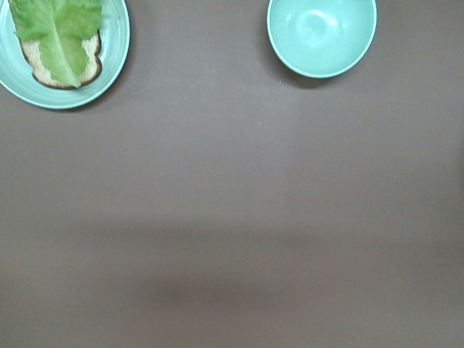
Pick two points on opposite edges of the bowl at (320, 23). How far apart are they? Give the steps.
True size ≈ 13.0 cm
Edge pixels: (268, 30), (374, 30)
Size in the image = 374 - 268 = 106 px
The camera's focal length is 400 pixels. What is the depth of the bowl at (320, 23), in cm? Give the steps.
Depth = focal length * true size / size in the image = 400 * 13.0 / 106 = 49.1 cm
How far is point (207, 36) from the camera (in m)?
0.531
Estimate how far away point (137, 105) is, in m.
0.549
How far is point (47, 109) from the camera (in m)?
0.548
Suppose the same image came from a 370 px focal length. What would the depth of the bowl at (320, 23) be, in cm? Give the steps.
Depth = focal length * true size / size in the image = 370 * 13.0 / 106 = 45.4 cm
